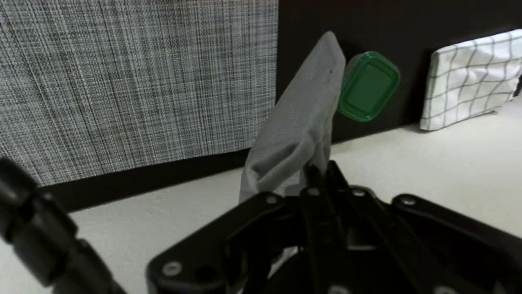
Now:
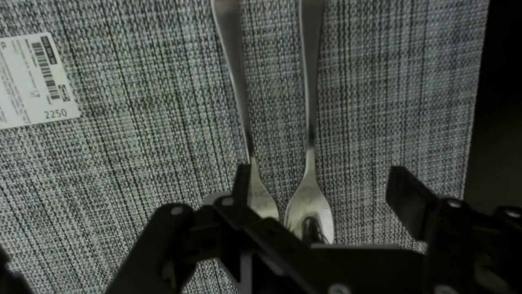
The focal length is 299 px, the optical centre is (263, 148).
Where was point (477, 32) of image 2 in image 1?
out of view
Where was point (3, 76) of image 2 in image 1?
out of view
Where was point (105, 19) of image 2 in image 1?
out of view
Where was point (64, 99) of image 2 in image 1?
out of view
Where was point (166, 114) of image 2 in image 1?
out of view
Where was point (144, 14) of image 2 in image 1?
out of view
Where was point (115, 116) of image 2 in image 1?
out of view
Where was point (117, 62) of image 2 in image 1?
out of view
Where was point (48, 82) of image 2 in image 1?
out of view
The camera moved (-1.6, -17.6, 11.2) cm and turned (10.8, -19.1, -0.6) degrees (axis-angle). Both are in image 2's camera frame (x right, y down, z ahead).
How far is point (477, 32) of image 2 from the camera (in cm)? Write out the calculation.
In image 1: out of view, so can't triangulate
Depth ≈ 17.1 cm
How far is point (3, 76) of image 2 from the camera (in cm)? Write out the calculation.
In image 1: out of view, so can't triangulate
Depth ≈ 15.6 cm
